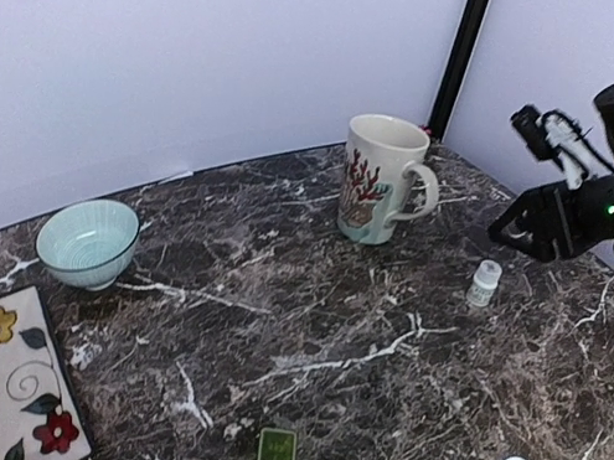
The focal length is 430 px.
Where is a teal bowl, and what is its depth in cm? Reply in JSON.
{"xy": [86, 244], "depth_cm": 37.9}
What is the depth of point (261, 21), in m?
0.507
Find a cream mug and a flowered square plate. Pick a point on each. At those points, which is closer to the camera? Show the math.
Cream mug: at (367, 191), depth ≈ 46.8 cm
Flowered square plate: at (36, 439), depth ≈ 24.4 cm
Depths: 24.4 < 46.8
Closer: flowered square plate
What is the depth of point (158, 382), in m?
0.326
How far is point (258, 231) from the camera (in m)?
0.499
